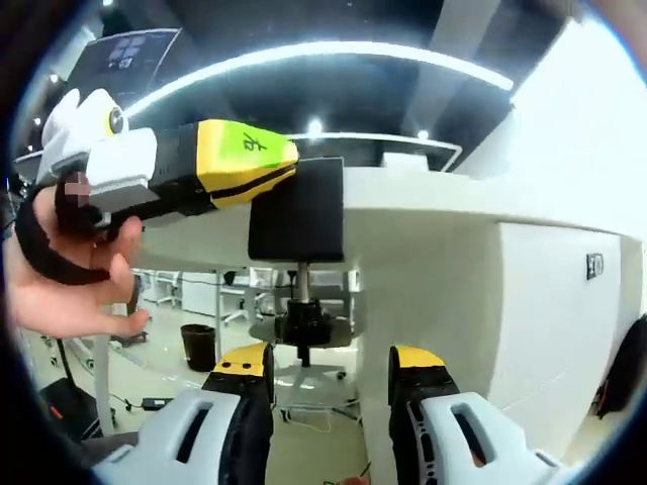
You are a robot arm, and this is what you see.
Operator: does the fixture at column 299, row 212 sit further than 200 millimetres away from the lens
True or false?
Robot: False
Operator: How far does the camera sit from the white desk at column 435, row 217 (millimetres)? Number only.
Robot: 120
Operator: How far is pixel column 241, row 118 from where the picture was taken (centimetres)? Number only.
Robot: 253.6
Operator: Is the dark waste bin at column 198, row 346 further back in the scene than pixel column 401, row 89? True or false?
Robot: False
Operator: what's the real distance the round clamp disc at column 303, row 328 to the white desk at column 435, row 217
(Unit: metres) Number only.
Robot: 0.102
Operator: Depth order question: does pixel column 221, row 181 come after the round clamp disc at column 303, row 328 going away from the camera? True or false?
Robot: False
